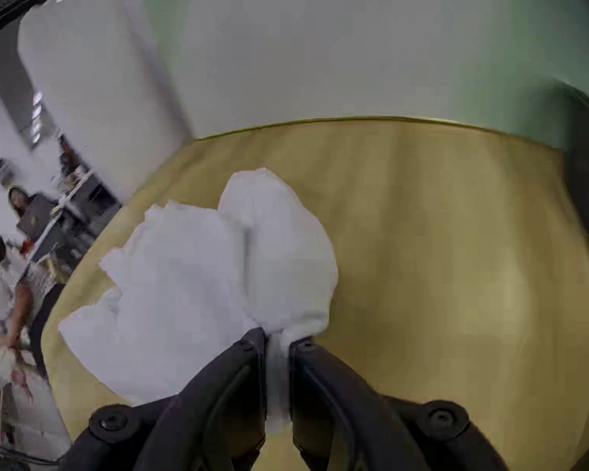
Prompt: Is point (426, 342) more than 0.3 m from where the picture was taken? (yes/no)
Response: no

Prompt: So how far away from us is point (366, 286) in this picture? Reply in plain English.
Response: Maybe 0.184 m.

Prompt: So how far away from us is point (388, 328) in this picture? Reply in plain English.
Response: About 0.155 m from the camera.

